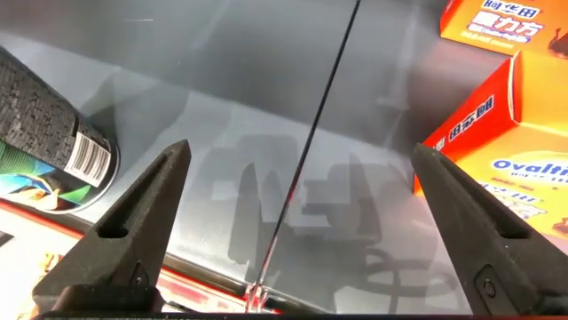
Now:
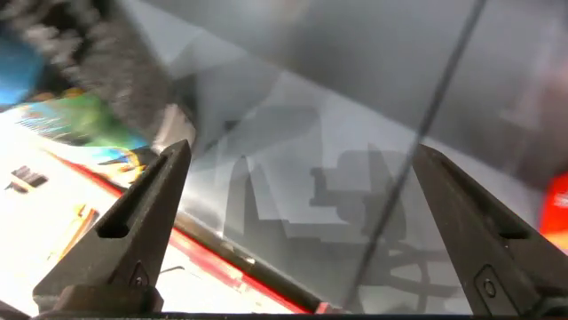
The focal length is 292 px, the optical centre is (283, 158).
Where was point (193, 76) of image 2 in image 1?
[111, 108]
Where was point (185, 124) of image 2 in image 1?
[97, 149]
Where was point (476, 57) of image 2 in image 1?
[355, 57]
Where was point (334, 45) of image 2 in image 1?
[235, 64]
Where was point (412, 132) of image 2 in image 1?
[308, 127]
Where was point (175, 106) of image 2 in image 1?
[80, 134]
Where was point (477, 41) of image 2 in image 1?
[355, 44]
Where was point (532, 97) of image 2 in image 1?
[402, 83]
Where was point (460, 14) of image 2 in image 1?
[340, 24]
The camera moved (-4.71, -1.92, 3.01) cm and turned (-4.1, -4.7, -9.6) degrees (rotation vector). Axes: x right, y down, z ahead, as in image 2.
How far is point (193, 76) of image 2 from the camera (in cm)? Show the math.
Same point in image 1: (111, 108)
Lens distortion: small
With the camera's turn undone = (111, 108) rotated by (4.1, 4.7, 9.6) degrees = (151, 63)
Disparity in x = 151 - 193 = -42 px
Pixels from centre = 151 - 283 = -132 px
Depth = (focal length * move right - pixels from centre * move ahead) / disparity = (292 * (-4.71) - (-132) * 3.01) / (-42) = (-1375.32 - (-397.32)) / (-42) = -978 / (-42) = 23.3 cm
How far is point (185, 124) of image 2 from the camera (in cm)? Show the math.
Same point in image 1: (97, 149)
Lens distortion: small
With the camera's turn undone = (97, 149) rotated by (4.1, 4.7, 9.6) degrees = (133, 101)
Disparity in x = 133 - 185 = -52 px
Pixels from centre = 133 - 283 = -150 px
Depth = (focal length * move right - pixels from centre * move ahead) / disparity = (292 * (-4.71) - (-150) * 3.01) / (-52) = (-1375.32 - (-451.5)) / (-52) = -923.82 / (-52) = 17.8 cm
